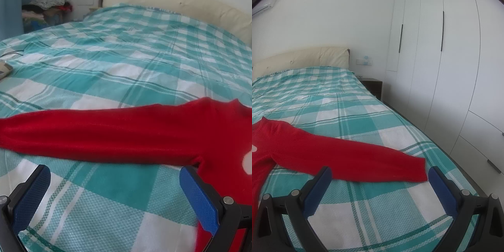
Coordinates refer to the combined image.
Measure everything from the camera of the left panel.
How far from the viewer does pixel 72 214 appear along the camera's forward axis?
0.139 meters

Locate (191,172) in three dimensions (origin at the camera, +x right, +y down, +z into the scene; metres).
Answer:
(0.046, 0.033, 0.101)

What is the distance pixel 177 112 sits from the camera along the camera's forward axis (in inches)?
10.92

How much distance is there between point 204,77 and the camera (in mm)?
442

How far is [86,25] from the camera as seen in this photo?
106.6 centimetres

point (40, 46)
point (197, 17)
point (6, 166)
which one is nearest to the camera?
point (6, 166)

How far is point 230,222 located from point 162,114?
22.7 centimetres

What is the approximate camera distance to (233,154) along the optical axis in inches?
8.79

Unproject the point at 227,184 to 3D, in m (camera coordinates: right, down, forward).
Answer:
(0.147, 0.084, 0.181)

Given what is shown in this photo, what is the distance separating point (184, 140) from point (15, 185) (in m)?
0.246

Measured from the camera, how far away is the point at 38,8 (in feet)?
4.266

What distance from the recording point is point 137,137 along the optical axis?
0.229 meters

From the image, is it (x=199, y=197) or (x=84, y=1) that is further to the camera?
(x=84, y=1)

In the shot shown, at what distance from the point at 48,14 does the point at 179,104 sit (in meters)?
2.049

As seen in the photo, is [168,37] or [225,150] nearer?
[225,150]

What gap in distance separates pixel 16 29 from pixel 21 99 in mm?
1634

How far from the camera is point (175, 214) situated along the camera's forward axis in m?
0.152
